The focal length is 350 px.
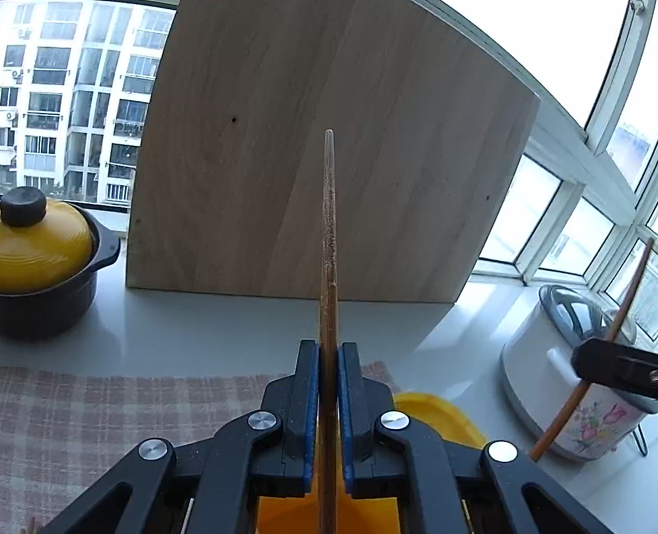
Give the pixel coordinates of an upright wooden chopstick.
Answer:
(329, 222)

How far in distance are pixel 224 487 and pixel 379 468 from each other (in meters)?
0.03

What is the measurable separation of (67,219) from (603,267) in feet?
5.85

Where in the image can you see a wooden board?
(318, 128)

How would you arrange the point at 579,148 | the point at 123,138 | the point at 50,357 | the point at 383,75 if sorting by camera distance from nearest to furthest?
the point at 50,357, the point at 383,75, the point at 123,138, the point at 579,148

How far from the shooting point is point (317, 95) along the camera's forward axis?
344mm

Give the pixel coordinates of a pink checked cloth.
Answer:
(39,416)

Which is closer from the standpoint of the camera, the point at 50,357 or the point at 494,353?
the point at 50,357

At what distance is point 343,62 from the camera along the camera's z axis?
335 mm

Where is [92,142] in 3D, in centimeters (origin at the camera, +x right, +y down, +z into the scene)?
(-31.9, -16.8, 37.2)

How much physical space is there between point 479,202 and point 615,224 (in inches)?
47.36

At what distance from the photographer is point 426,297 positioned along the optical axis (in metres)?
0.59

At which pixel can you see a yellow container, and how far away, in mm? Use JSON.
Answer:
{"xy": [444, 413], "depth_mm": 190}

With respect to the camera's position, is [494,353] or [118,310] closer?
[118,310]

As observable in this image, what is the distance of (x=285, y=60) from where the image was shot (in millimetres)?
311

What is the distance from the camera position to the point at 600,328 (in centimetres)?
39.4

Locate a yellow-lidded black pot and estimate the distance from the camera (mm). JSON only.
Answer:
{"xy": [25, 257], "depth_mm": 211}

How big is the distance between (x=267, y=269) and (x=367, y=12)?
13.03 inches

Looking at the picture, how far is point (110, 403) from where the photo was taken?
0.782 ft

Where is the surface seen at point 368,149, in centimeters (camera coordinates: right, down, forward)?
(4.7, -14.1, 40.4)

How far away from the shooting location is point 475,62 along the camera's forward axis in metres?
0.40

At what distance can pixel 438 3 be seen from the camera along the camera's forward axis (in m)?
0.40
